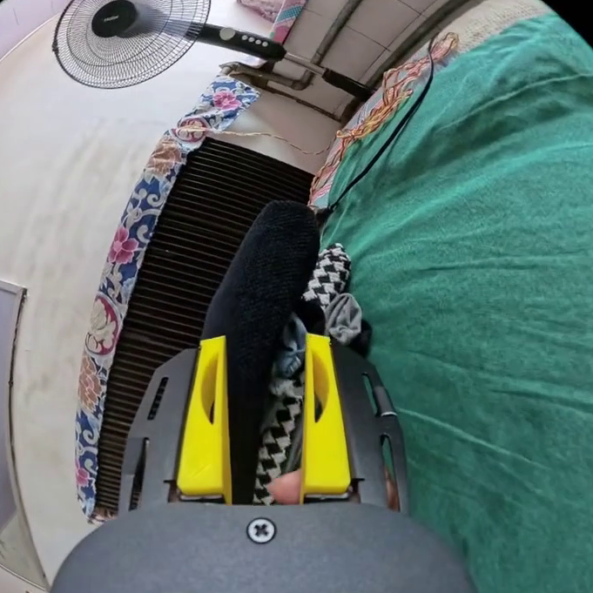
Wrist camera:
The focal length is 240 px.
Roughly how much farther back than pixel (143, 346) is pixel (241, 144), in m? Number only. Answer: 0.156
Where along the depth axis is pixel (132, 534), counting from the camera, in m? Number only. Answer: 0.028
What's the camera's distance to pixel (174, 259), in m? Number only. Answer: 0.661
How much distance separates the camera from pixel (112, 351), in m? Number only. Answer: 0.570
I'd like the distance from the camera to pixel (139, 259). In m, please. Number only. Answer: 0.621
